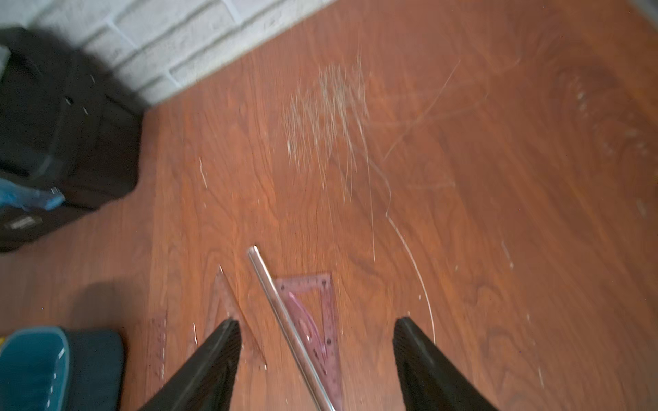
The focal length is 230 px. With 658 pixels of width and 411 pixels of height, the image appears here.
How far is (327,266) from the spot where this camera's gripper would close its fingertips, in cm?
14.2

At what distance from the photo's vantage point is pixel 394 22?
0.298 metres

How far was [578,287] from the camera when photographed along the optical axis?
169 mm

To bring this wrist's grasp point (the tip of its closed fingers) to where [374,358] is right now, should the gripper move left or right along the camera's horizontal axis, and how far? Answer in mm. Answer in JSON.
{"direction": "right", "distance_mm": 46}

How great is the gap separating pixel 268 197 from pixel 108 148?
307 mm

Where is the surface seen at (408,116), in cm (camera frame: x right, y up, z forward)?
(9.7, 8.8, 25.3)

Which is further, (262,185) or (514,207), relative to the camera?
(262,185)

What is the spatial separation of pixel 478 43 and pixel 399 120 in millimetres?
113

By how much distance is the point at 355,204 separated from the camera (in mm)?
245

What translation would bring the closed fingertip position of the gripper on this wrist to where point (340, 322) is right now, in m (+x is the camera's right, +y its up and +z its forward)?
(0.018, -0.055, 0.123)

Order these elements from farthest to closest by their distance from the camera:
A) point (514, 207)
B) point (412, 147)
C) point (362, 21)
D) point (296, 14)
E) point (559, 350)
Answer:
point (296, 14)
point (362, 21)
point (412, 147)
point (514, 207)
point (559, 350)

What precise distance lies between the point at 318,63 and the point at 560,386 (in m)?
0.380

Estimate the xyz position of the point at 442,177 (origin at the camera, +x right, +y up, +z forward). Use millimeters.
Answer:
(119, 23, 223)

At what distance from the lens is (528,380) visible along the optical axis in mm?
164

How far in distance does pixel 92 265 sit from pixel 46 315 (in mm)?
113

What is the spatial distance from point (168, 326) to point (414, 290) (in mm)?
295

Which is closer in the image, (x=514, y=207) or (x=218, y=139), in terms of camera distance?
(x=514, y=207)

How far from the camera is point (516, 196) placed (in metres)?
0.197

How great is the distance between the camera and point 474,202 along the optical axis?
20.7cm

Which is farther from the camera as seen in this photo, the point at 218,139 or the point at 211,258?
the point at 218,139

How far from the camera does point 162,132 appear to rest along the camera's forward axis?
0.412m

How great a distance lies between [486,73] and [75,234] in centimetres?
66.6

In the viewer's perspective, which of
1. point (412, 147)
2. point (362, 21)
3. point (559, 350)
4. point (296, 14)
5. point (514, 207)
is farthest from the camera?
point (296, 14)

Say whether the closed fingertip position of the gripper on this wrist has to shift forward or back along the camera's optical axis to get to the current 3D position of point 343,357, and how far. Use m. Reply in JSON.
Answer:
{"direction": "forward", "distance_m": 0.113}

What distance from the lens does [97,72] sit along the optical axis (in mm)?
400

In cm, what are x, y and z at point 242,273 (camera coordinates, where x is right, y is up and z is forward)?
(-9.1, -7.7, 27.1)

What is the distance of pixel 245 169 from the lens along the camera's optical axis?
0.316m
